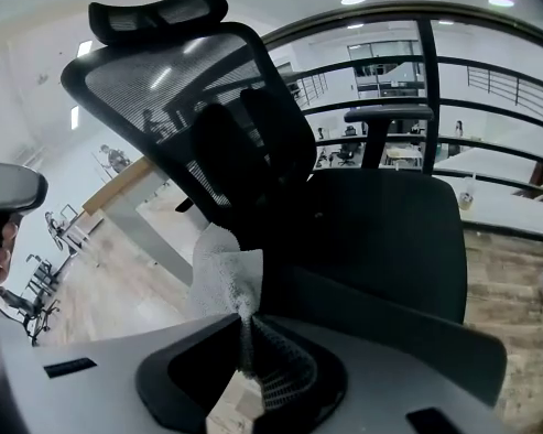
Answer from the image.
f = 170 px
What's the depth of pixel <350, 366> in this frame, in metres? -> The camera is 0.046 m from pixel <350, 366>.
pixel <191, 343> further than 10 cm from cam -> No
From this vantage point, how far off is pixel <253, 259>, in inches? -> The depth is 5.1 in.
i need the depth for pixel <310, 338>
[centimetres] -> Estimated at 6.7 cm.
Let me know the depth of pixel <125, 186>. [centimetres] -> About 23.7 cm from the camera.
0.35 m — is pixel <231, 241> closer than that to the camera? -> Yes
